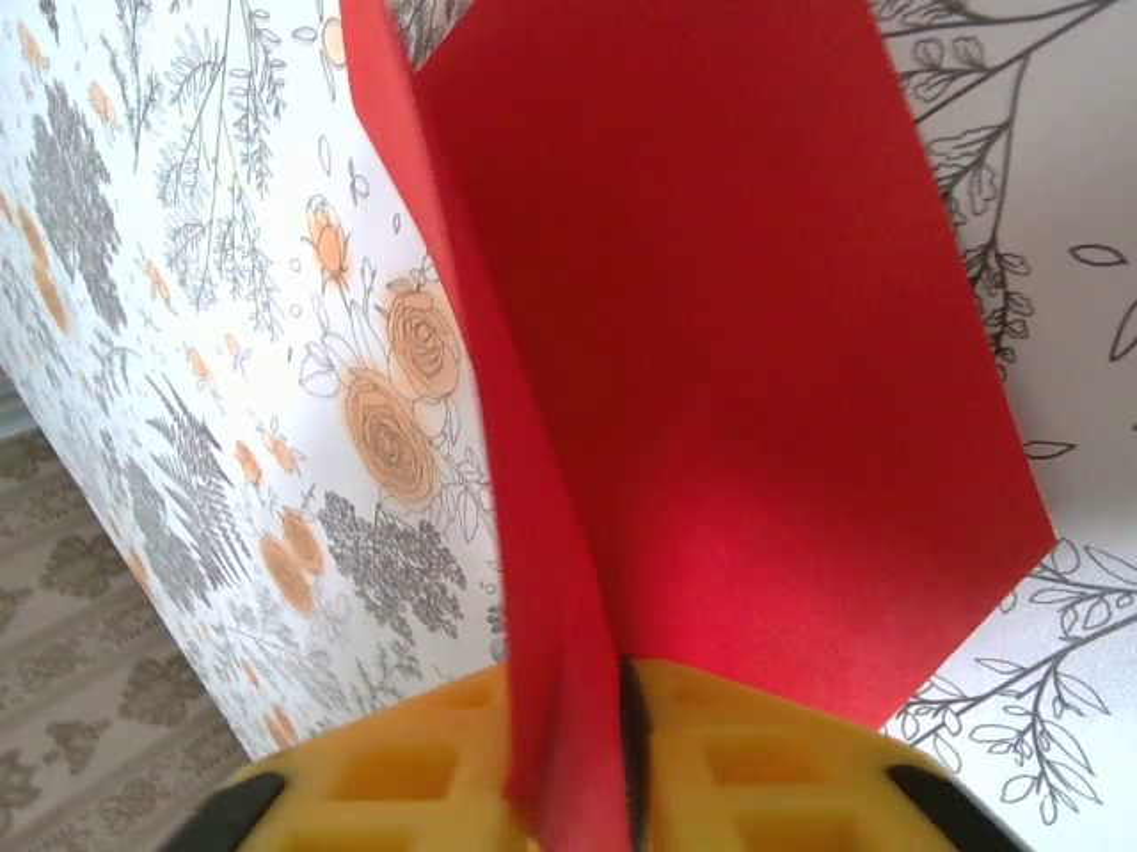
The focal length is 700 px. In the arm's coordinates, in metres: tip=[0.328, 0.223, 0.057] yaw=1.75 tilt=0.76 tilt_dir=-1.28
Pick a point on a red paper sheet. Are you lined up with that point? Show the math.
Red paper sheet: at (672, 203)
Going straight down, the gripper lands at: (731, 555)
Offset right in the image ≈ -0.017 m
Offset up in the image ≈ 0.055 m
Image right, in the arm's axes = (cos(yaw), sin(yaw)) = (cos(1.75), sin(1.75)) = (-0.178, 0.984)
Image up, in the arm's axes = (-sin(yaw), cos(yaw)) = (-0.984, -0.178)
Move = offset right * image right + offset up * image up = -0.017 * (-0.178, 0.984) + 0.055 * (-0.984, -0.178) = (-0.051, -0.027) m
Target = tip + move = (0.328, 0.223) + (-0.051, -0.027) = (0.277, 0.196) m
Length of the move = sqrt((-0.051)^2 + (-0.027)^2) = 0.058 m
Lined up (within 0.02 m)? 0.058 >= 0.02, so no
